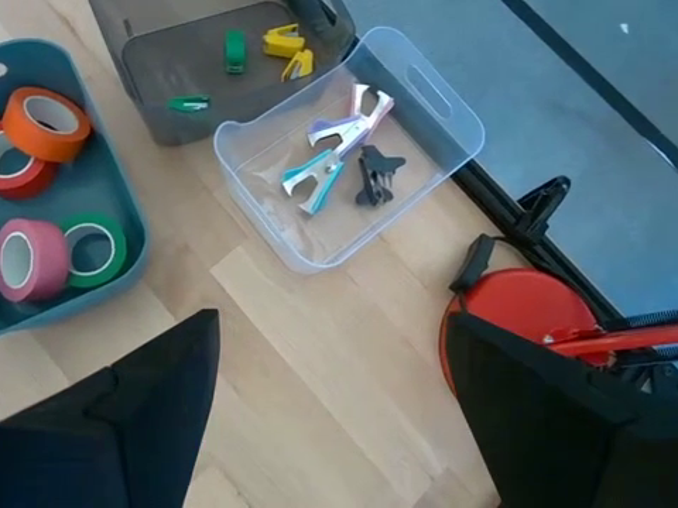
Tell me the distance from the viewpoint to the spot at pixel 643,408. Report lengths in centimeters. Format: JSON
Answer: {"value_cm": 6.7}
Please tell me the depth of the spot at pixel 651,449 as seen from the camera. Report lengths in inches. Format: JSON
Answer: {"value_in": 2.3}
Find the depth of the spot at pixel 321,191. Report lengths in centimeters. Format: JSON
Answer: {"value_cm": 40.7}
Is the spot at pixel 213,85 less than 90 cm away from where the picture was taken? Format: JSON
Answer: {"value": true}
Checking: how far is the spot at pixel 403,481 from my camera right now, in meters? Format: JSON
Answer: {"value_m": 0.388}
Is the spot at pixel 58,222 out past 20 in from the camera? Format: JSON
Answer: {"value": false}
